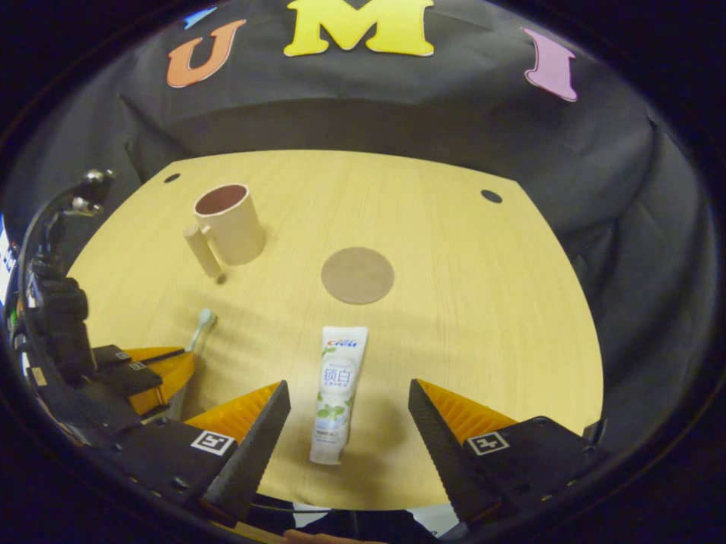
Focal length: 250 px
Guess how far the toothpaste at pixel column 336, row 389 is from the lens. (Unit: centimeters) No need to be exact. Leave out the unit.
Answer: 19
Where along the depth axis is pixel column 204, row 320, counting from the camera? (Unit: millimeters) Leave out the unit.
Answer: 232
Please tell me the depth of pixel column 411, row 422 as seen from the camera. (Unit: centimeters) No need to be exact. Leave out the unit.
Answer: 19
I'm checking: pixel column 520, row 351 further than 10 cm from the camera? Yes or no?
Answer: Yes
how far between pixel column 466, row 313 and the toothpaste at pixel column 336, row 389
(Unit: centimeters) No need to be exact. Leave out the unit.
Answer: 18
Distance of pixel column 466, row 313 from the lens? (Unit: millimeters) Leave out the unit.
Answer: 276
